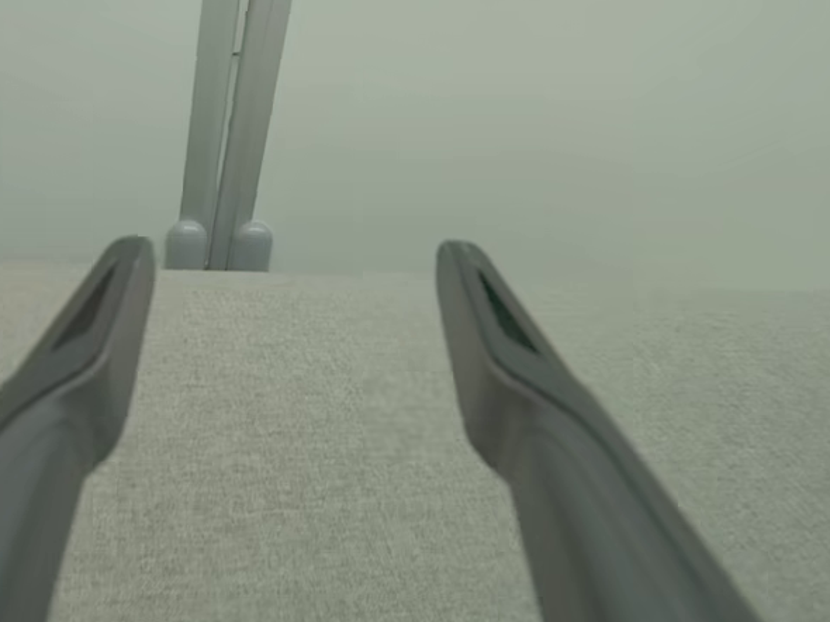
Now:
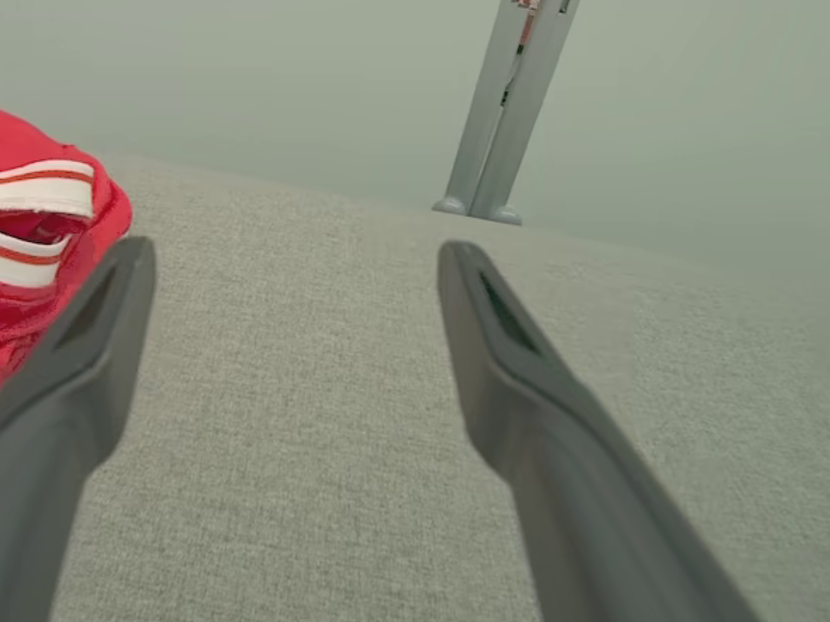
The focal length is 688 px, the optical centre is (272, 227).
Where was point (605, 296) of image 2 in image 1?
[334, 383]
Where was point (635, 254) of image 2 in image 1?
[375, 296]
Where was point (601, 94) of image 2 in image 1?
[335, 84]
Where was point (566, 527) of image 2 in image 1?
on the gripper
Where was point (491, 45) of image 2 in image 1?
[203, 36]
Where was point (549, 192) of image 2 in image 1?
[296, 199]
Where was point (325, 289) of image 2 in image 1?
out of view
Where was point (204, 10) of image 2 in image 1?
out of view
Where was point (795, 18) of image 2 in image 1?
out of view
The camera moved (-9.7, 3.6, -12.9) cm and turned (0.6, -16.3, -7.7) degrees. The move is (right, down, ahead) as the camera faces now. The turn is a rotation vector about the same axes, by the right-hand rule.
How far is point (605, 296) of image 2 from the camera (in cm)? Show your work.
Same point in image 1: (334, 383)
Lens distortion: small
With the camera's turn undone = (334, 383) rotated by (-0.6, 16.3, 7.7) degrees = (518, 422)
Parallax in y = 422 - 296 = 126 px
Pixels from centre = 422 - 227 = 195 px
Depth = (focal length · move down - pixels from centre · move ahead) / parallax = (688 · 3.6 - 195 · (-12.9)) / 126 = (2476.8 - (-2515.5)) / 126 = 4992.3 / 126 = 39.6 cm
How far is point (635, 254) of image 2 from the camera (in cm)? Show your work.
Same point in image 1: (375, 296)
Lens distortion: small
With the camera's turn undone = (375, 296) rotated by (-0.6, 16.3, 7.7) degrees = (578, 338)
Parallax in y = 338 - 254 = 84 px
Pixels from centre = 338 - 227 = 111 px
Depth = (focal length · move down - pixels from centre · move ahead) / parallax = (688 · 3.6 - 111 · (-12.9)) / 84 = (2476.8 - (-1431.9)) / 84 = 3908.7 / 84 = 46.5 cm
